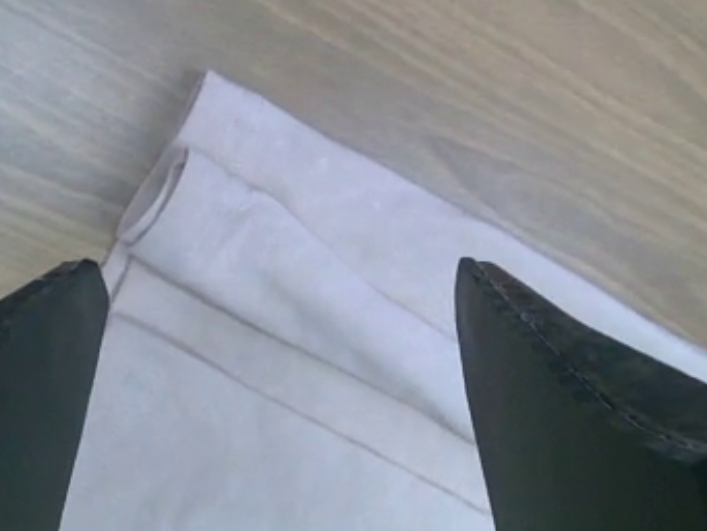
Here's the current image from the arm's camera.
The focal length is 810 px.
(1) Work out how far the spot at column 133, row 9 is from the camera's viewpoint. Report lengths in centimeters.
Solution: Estimated at 26.0 centimeters.
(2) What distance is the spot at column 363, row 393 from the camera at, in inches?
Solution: Looks like 11.7 inches.
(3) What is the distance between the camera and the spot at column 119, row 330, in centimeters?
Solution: The camera is 26.0 centimeters from the spot at column 119, row 330.
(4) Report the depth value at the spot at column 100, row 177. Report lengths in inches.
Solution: Its depth is about 10.3 inches.
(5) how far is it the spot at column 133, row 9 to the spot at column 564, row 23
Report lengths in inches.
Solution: Somewhere around 6.7 inches.
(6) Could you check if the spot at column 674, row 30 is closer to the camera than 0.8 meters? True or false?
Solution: true
